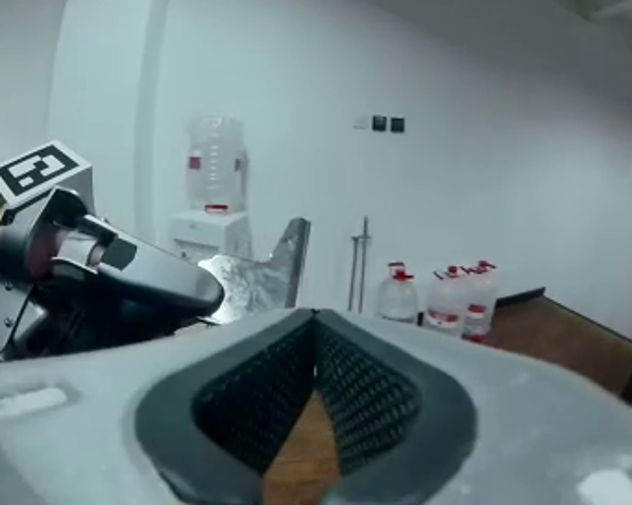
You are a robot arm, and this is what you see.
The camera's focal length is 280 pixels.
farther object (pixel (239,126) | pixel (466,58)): Pixel (466,58)
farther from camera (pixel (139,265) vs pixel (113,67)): Pixel (113,67)
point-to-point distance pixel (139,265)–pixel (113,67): 1.48 m
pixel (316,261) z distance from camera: 1.72 m
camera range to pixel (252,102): 1.34 m
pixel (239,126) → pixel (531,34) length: 2.30 m
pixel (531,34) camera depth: 1.40 m
